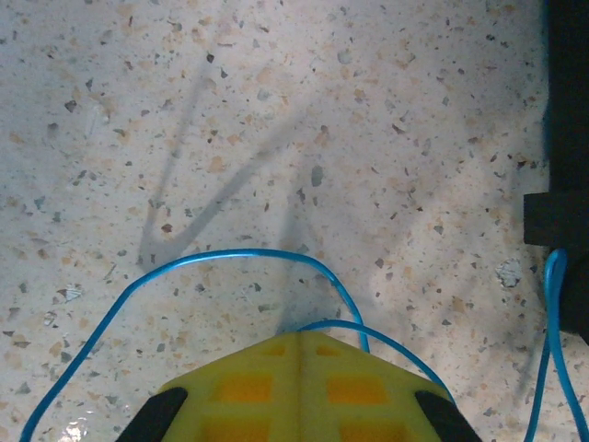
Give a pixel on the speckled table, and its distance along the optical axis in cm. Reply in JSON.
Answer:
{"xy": [276, 110], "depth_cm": 9.5}

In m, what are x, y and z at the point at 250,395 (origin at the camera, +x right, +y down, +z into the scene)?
(-0.009, 0.035, 0.071)

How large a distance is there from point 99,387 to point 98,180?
0.170 ft

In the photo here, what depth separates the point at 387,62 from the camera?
9.9 cm

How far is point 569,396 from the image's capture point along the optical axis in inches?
4.06

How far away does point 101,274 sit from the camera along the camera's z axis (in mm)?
89

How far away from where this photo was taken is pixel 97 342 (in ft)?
0.290

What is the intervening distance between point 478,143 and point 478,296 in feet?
0.145

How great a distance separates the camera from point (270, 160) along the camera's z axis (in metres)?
0.095

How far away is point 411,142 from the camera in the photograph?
0.100 meters

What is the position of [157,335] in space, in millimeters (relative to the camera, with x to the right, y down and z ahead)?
(-35, 29, 90)

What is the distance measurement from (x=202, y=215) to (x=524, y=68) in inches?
4.02

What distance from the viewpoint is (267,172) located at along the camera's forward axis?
0.310ft

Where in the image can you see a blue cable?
(230, 253)

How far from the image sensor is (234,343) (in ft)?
0.305

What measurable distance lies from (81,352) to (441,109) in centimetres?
11.5
